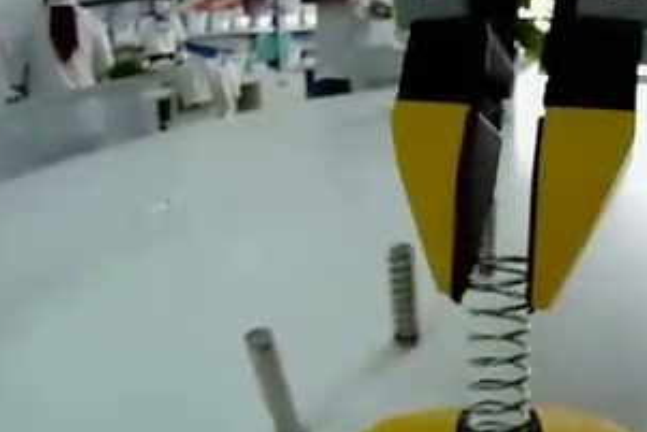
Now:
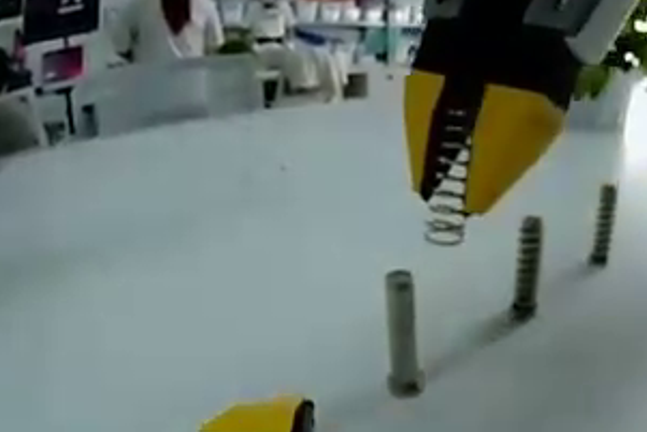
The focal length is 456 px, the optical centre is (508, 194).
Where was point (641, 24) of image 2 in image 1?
[525, 11]
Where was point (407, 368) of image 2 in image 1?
[290, 424]
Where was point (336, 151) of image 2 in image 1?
[223, 173]
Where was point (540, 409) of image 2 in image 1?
out of view
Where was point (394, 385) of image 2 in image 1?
out of view
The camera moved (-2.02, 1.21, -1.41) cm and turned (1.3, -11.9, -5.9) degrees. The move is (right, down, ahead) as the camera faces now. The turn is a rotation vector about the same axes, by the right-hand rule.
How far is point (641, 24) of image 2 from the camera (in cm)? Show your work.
In image 1: (525, 11)
Lens distortion: too large to triangulate
Depth ≈ 89.0 cm
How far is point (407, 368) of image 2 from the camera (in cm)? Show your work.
In image 1: (290, 424)
Lens distortion: too large to triangulate
Depth ≈ 18.7 cm
